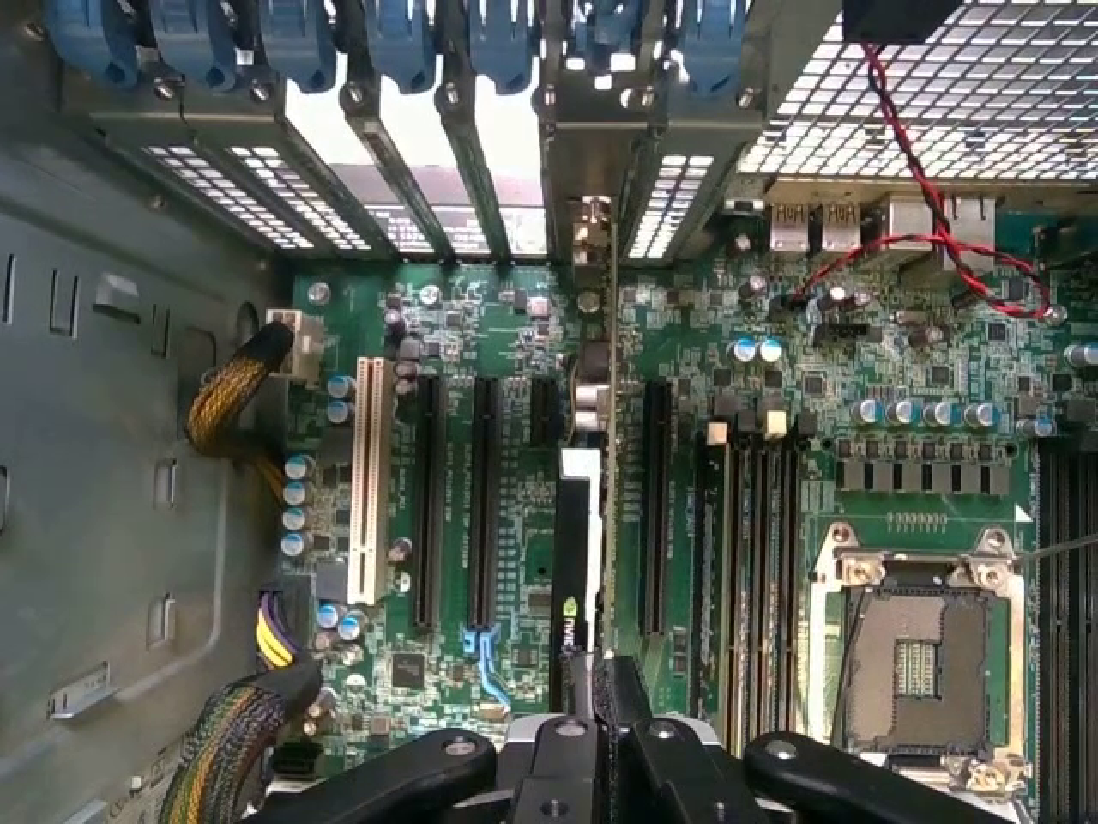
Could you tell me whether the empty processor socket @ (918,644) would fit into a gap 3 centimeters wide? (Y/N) N
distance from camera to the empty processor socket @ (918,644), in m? ~0.238 meters
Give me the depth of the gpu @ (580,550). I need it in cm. ~18.1 centimeters
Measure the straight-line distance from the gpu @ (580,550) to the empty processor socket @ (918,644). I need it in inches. ~5.6 inches
